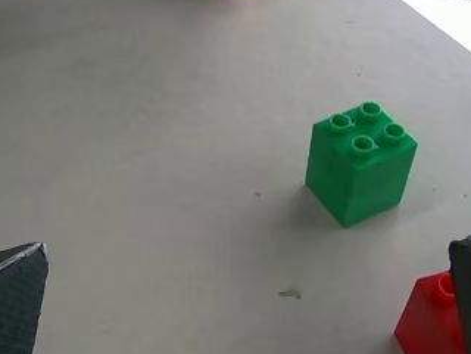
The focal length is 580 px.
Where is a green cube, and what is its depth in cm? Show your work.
Pixel: (361, 157)
Edge pixels: (318, 196), (400, 126)
Span in the image = √((400 − 318)² + (196 − 126)²) = 108 px
Physical span ≈ 4.5 cm
Depth = focal length × physical span ÷ span in the image = 580 × 4.5 ÷ 108 = 24.2 cm
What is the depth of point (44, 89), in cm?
31.2
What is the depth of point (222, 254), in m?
0.237
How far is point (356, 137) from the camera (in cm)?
22.3
